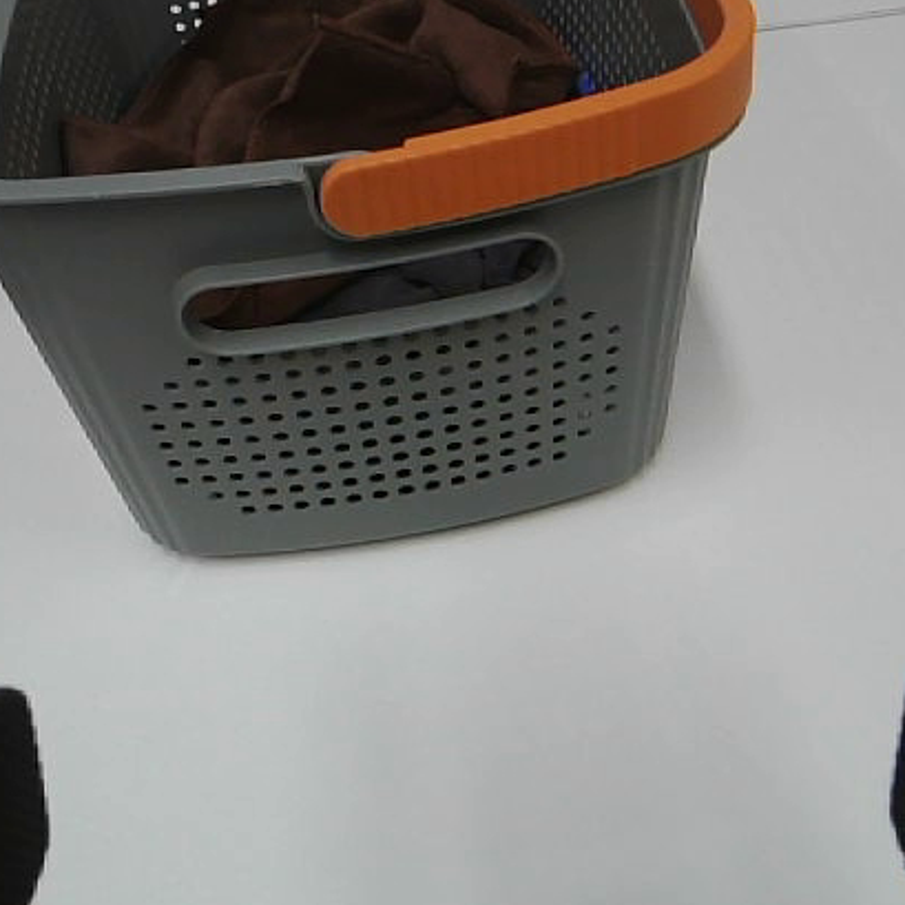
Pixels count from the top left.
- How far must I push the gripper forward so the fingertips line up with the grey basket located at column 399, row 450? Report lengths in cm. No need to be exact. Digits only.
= 28
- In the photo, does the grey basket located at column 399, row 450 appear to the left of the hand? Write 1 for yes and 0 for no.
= 1
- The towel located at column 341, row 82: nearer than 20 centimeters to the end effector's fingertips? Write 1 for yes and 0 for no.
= 0
